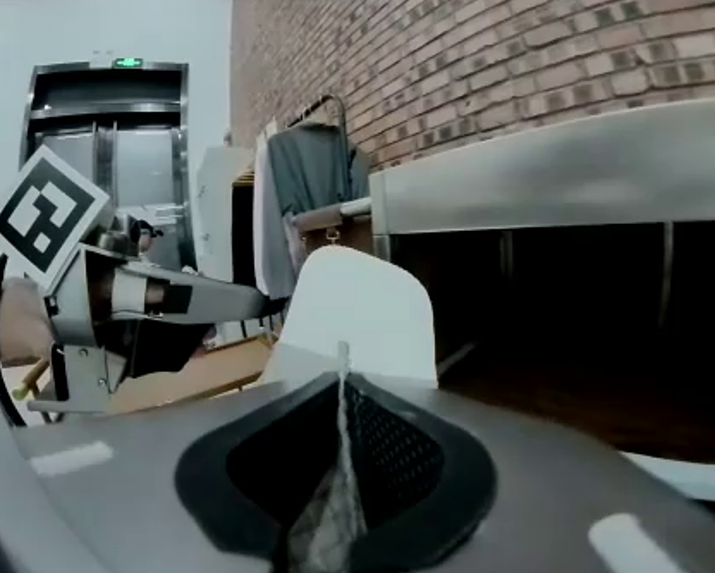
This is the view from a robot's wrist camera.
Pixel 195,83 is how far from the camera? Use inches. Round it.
88
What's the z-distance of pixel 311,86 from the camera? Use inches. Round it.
47
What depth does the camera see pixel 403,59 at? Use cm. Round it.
74
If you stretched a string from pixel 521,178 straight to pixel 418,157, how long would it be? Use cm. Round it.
73
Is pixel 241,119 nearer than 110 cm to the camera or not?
No
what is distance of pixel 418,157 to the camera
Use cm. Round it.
82
